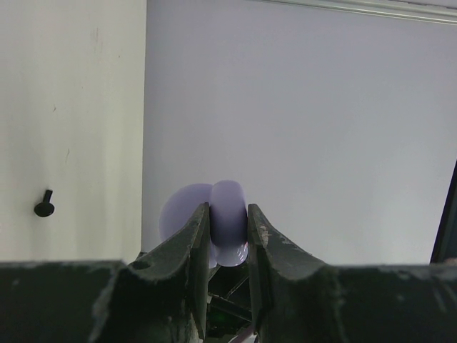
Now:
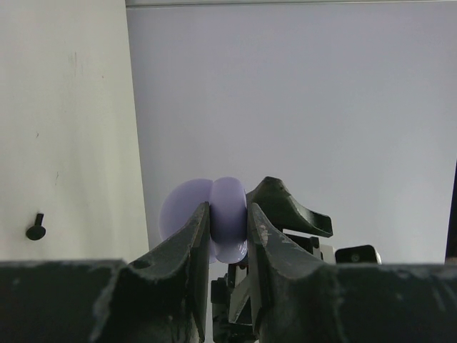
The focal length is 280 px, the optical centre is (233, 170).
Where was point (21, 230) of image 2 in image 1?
[29, 205]
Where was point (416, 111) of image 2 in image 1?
[420, 130]
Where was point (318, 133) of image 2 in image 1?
[322, 140]
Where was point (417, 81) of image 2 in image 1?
[424, 100]
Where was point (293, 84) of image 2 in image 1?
[304, 89]
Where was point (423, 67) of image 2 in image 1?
[432, 88]
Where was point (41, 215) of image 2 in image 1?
[50, 192]
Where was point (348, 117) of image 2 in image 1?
[354, 128]
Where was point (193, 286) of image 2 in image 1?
on the gripper
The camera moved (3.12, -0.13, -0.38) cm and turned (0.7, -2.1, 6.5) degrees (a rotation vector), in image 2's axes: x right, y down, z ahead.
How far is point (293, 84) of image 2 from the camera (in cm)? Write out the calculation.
In image 1: (304, 89)
Lens distortion: small
Without the rotation = (304, 89) rotated by (-0.7, 2.1, -6.5) degrees = (305, 84)
Parallax in x = 305 - 293 = 12 px
Pixels from centre = 305 - 233 = 72 px
Depth = (focal length × move right - pixels from centre × move ahead) / parallax = (280 × 3.12 - 72 × (-0.38)) / 12 = (873.6 - (-27.36)) / 12 = 900.96 / 12 = 75.1 cm
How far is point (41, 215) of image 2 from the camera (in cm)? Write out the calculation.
In image 1: (50, 192)
Lens distortion: small
Without the rotation = (50, 192) rotated by (-0.7, 2.1, -6.5) degrees = (68, 214)
Parallax in x = 68 - 41 = 27 px
Pixels from centre = 68 - 233 = -165 px
Depth = (focal length × move right - pixels from centre × move ahead) / parallax = (280 × 3.12 - (-165) × (-0.38)) / 27 = (873.6 - 62.7) / 27 = 810.9 / 27 = 30.0 cm
